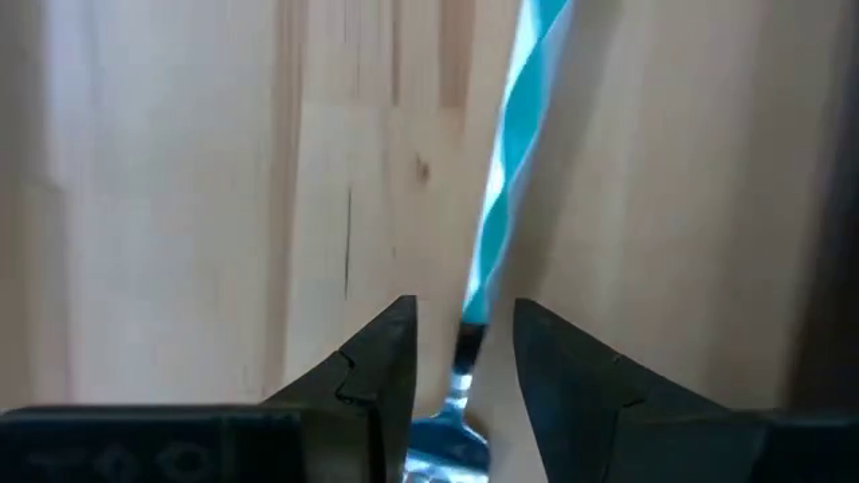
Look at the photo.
- In the camera's picture, would you move the gripper up or down to point at the teal-and-white wavy handle at pixel (532,87)?
- Up
- Need the left-right offset of the teal-and-white wavy handle at pixel (532,87) wrt the fingertips.
- 1.3cm right
- What's the forward offset of the teal-and-white wavy handle at pixel (532,87) from the fingertips along the tool axis?
- 1.0cm
